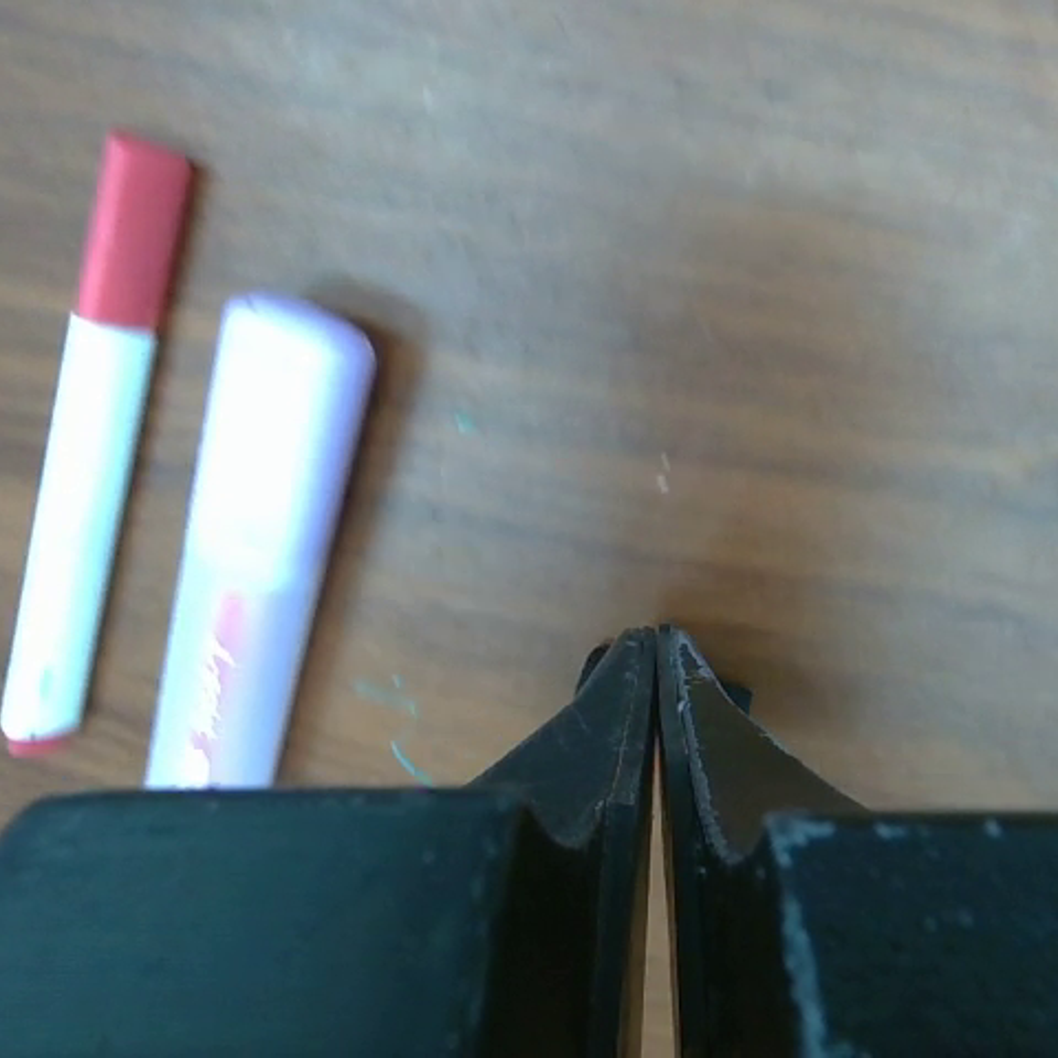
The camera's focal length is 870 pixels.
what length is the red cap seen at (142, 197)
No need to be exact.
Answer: Roughly 30 mm.
